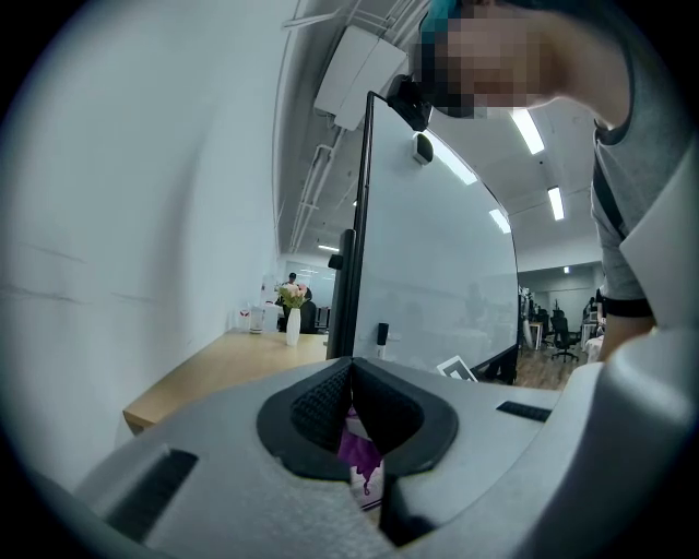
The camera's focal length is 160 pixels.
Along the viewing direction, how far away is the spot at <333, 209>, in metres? 3.552 metres.
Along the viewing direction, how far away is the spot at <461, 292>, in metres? 0.429 metres.
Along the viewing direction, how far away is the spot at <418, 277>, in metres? 0.349 metres.
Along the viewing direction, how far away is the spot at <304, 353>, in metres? 0.766 metres.
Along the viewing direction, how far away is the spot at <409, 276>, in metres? 0.336 metres.
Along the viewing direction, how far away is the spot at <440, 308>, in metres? 0.375 metres.
